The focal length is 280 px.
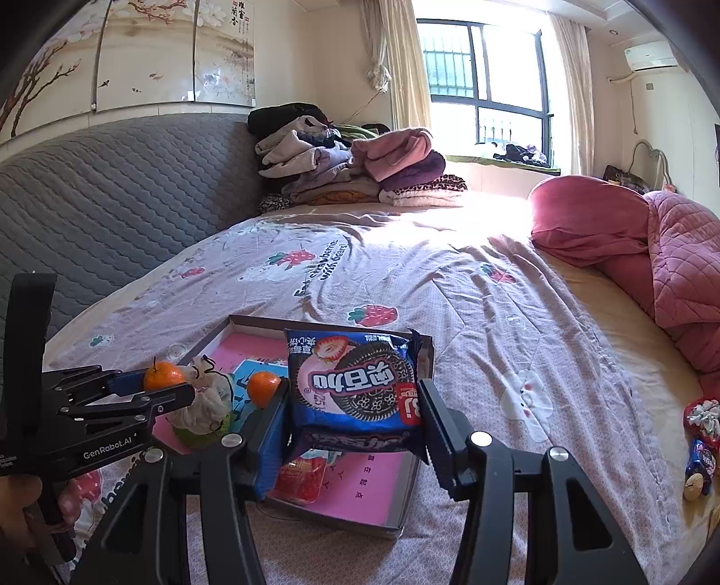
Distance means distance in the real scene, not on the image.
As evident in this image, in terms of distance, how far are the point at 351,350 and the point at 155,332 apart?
1.520 feet

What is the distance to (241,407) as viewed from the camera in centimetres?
27.5

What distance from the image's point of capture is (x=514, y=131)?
2334mm

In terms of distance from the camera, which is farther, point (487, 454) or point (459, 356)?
point (459, 356)

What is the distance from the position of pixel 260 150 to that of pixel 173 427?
1391 millimetres

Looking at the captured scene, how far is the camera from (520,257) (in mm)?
516

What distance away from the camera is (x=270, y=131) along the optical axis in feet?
3.781

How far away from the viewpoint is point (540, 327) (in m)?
0.350

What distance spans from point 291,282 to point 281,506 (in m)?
0.412

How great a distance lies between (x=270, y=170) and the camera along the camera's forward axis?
1.138m

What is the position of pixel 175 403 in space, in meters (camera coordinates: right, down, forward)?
(-0.130, 0.063, 0.158)

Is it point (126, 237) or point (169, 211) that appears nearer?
point (126, 237)

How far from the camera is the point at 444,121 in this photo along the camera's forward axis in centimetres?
248.6

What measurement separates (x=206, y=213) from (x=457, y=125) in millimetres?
2928

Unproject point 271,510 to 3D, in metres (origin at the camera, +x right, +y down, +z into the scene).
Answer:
(-0.071, 0.162, 0.178)

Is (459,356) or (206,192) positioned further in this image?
(206,192)

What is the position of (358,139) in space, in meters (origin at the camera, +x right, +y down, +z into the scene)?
(0.004, -0.771, 1.042)

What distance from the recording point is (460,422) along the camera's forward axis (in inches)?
3.41

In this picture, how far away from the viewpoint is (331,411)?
9.9cm

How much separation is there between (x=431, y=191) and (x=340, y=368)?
1125 mm

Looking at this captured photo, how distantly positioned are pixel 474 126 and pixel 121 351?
3543mm

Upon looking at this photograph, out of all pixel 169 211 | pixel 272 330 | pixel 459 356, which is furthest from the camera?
pixel 169 211

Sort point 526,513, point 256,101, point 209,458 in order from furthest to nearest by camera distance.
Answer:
1. point 256,101
2. point 526,513
3. point 209,458
